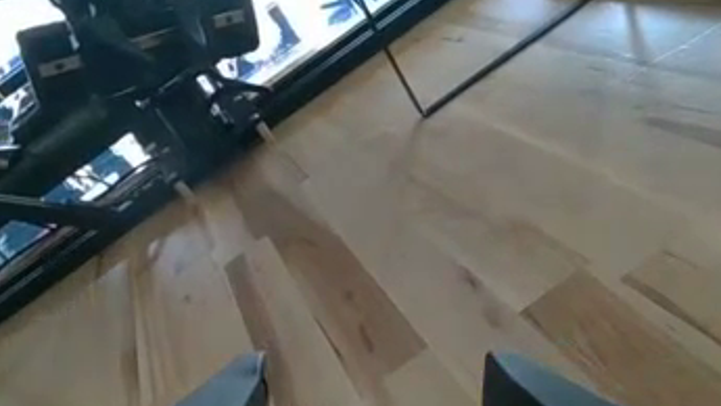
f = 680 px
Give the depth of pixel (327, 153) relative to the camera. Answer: 61.1 cm.
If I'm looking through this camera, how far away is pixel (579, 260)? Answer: 34.4 cm.
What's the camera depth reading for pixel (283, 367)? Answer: 39.5 cm.
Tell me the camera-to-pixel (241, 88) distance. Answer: 75.3 cm.
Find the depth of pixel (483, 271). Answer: 37.5 cm.
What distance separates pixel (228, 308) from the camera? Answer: 48.0 cm.
